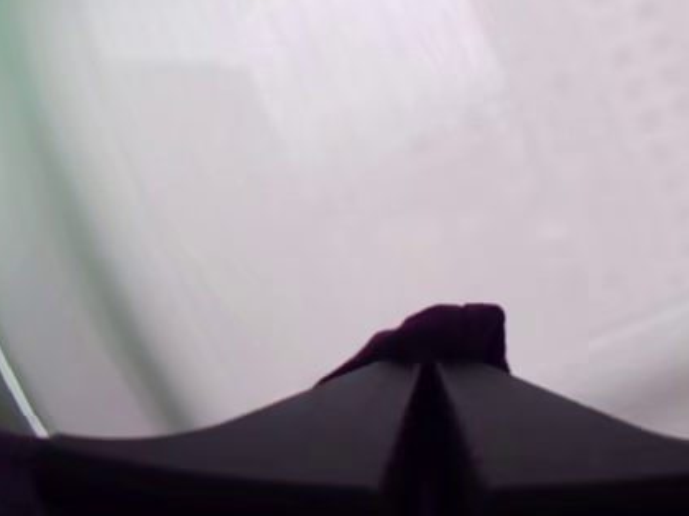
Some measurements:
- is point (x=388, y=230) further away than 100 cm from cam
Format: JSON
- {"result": false}
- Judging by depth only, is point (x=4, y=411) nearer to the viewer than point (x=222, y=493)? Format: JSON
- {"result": false}
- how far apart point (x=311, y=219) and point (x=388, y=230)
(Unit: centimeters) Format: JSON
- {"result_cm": 11.3}
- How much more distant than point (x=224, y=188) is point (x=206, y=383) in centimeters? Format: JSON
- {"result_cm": 14.2}
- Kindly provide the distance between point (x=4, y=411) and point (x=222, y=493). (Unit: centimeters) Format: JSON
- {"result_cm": 160.6}
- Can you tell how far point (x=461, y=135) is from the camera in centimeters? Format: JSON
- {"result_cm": 68.5}
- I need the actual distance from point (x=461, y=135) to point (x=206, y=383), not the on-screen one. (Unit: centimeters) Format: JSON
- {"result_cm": 61.7}
